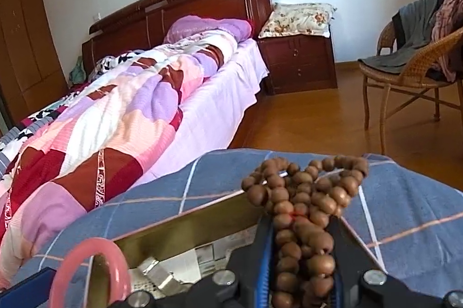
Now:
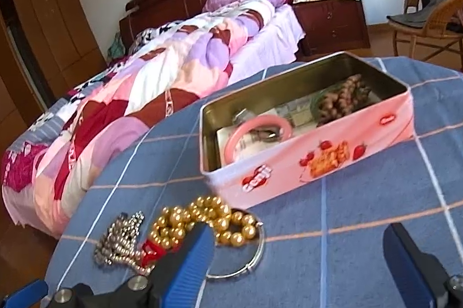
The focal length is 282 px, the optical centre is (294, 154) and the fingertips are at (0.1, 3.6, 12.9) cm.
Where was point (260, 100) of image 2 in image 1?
[179, 231]
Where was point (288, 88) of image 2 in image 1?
[214, 220]
